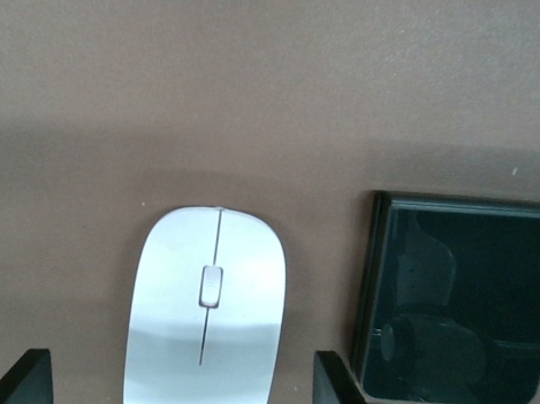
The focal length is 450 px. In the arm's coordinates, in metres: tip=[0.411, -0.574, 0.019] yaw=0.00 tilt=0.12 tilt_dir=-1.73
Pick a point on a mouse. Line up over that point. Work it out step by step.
Mouse: pixel (211, 276)
Spot straight below the gripper: (183, 373)
Offset right in the picture ≈ 0.011 m
Offset up in the picture ≈ 0.038 m
Picture right, in the arm's axes = (cos(yaw), sin(yaw)) = (cos(0.00), sin(0.00)) = (1.000, 0.000)
Picture up, in the arm's axes = (-sin(yaw), cos(yaw)) = (0.000, 1.000)
Move = offset right * picture right + offset up * picture up = 0.011 * (1.000, 0.000) + 0.038 * (0.000, 1.000) = (0.011, 0.038) m
Target = tip + move = (0.411, -0.574) + (0.011, 0.038) = (0.422, -0.536) m
Distance to move = sqrt(0.011^2 + 0.038^2) = 0.040 m
Lined up before moving (within 0.02 m)? 0.040 >= 0.02, so no
